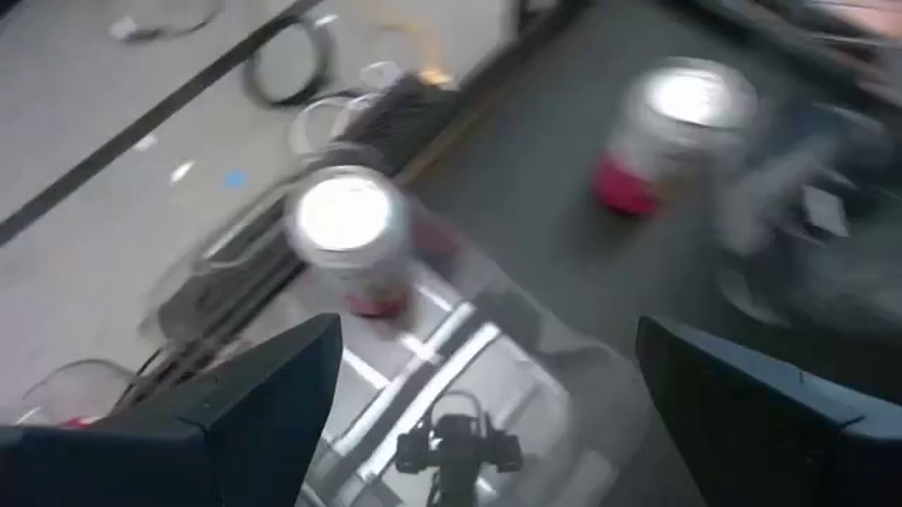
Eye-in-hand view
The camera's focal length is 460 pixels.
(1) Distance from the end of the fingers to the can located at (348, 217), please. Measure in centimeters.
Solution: Roughly 17.0 cm.
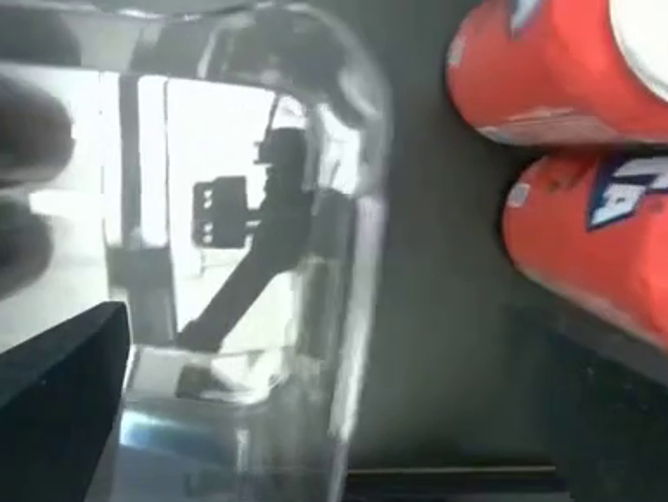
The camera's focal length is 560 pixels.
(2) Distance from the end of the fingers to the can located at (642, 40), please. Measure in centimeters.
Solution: Roughly 9.6 cm.
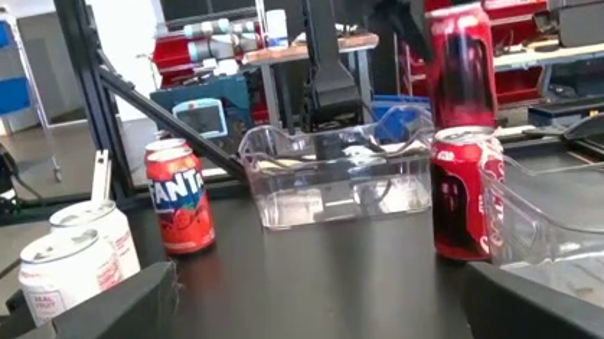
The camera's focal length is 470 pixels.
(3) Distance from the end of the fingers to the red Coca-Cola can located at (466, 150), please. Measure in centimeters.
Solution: Roughly 37.1 cm.
